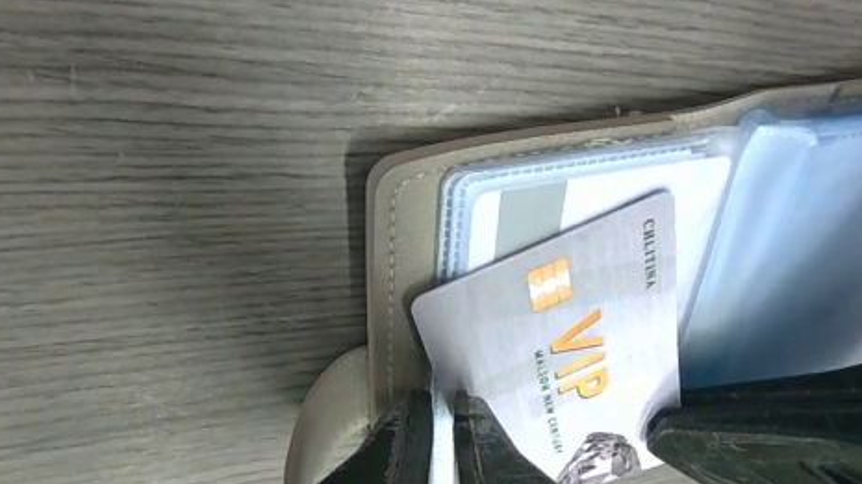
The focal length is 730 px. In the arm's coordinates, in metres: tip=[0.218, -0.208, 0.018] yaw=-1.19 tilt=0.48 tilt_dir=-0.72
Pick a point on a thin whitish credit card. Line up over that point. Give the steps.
Thin whitish credit card: at (558, 332)
Where the gripper would land: (424, 382)
Offset right in the image ≈ 0.027 m
Offset up in the image ≈ 0.009 m
Image right, in the arm's axes = (cos(yaw), sin(yaw)) = (cos(-1.19), sin(-1.19)) = (0.372, -0.928)
Image up, in the arm's axes = (-sin(yaw), cos(yaw)) = (0.928, 0.372)
Move = offset right × image right + offset up × image up = 0.027 × (0.372, -0.928) + 0.009 × (0.928, 0.372) = (0.018, -0.022) m
Target = tip + move = (0.218, -0.208) + (0.018, -0.022) = (0.236, -0.230) m
Distance to move = √(0.018² + (-0.022)²) = 0.028 m
Lined up before the move (within 0.02 m)? 0.028 ≥ 0.02, so no
